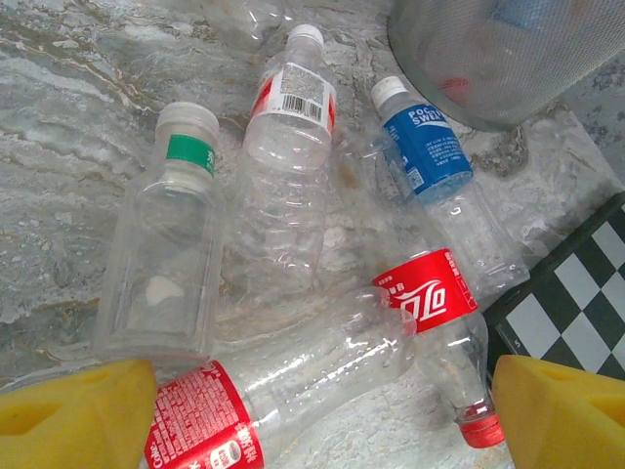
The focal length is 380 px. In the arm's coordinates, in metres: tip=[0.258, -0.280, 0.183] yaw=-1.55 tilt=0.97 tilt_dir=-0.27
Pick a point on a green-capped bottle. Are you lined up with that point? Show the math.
Green-capped bottle: at (161, 265)
Going straight down, the gripper lands at: (237, 400)
Gap right in the picture ≈ -0.045 m
Gap up in the picture ≈ 0.065 m
Picture right, in the arm's axes = (cos(yaw), sin(yaw)) = (cos(-1.55), sin(-1.55)) = (0.021, -1.000)
Picture up, in the arm's axes = (-sin(yaw), cos(yaw)) = (1.000, 0.021)
Move = gap right × picture right + gap up × picture up = -0.045 × (0.021, -1.000) + 0.065 × (1.000, 0.021) = (0.064, 0.046) m
New position = tip + move = (0.258, -0.280) + (0.064, 0.046) = (0.322, -0.234) m
Distance to move = √(0.064² + 0.046²) = 0.079 m
Lined up (within 0.02 m)? 0.079 ≥ 0.02, so no
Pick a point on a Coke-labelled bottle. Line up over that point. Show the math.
Coke-labelled bottle: at (294, 375)
Going straight down, the gripper lands at: (237, 400)
Gap right in the picture ≈ 0.030 m
Gap up in the picture ≈ 0.013 m
Picture right, in the arm's axes = (cos(yaw), sin(yaw)) = (cos(-1.55), sin(-1.55)) = (0.021, -1.000)
Picture up, in the arm's axes = (-sin(yaw), cos(yaw)) = (1.000, 0.021)
Move = gap right × picture right + gap up × picture up = 0.030 × (0.021, -1.000) + 0.013 × (1.000, 0.021) = (0.014, -0.030) m
New position = tip + move = (0.258, -0.280) + (0.014, -0.030) = (0.272, -0.310) m
Distance to move = √(0.014² + (-0.030)²) = 0.033 m
Lined up already (within 0.02 m)? 0.033 ≥ 0.02, so no
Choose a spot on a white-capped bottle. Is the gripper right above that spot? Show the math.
White-capped bottle: at (288, 157)
Going straight down, the gripper lands at: (237, 400)
Gap right in the picture ≈ 0.019 m
Gap up in the picture ≈ 0.147 m
Picture right, in the arm's axes = (cos(yaw), sin(yaw)) = (cos(-1.55), sin(-1.55)) = (0.021, -1.000)
Picture up, in the arm's axes = (-sin(yaw), cos(yaw)) = (1.000, 0.021)
Move = gap right × picture right + gap up × picture up = 0.019 × (0.021, -1.000) + 0.147 × (1.000, 0.021) = (0.147, -0.016) m
New position = tip + move = (0.258, -0.280) + (0.147, -0.016) = (0.405, -0.296) m
Distance to move = √(0.147² + (-0.016)²) = 0.148 m
Lined up (within 0.02 m)? 0.148 ≥ 0.02, so no
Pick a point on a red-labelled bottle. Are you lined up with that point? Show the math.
Red-labelled bottle: at (439, 313)
Going straight down, the gripper lands at: (237, 400)
Gap right in the picture ≈ 0.125 m
Gap up in the picture ≈ 0.054 m
Picture right, in the arm's axes = (cos(yaw), sin(yaw)) = (cos(-1.55), sin(-1.55)) = (0.021, -1.000)
Picture up, in the arm's axes = (-sin(yaw), cos(yaw)) = (1.000, 0.021)
Move = gap right × picture right + gap up × picture up = 0.125 × (0.021, -1.000) + 0.054 × (1.000, 0.021) = (0.057, -0.124) m
New position = tip + move = (0.258, -0.280) + (0.057, -0.124) = (0.315, -0.404) m
Distance to move = √(0.057² + (-0.124)²) = 0.136 m
Lined up (within 0.02 m)? 0.136 ≥ 0.02, so no
